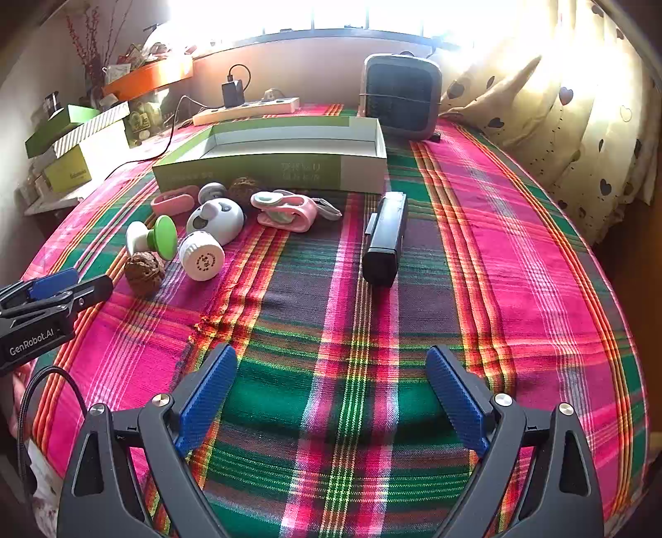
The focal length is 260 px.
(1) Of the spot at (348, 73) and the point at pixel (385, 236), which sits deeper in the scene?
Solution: the spot at (348, 73)
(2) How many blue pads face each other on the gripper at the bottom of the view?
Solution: Two blue pads.
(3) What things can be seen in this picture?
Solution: There is a plaid tablecloth with a shallow box, walnuts, a black device, pink and white small items, a power strip, a curtain and gripper jaws.
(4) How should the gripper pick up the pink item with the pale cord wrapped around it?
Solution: Gently, without snagging the cord.
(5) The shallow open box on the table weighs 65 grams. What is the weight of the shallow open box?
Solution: The shallow open box weighs 65 grams.
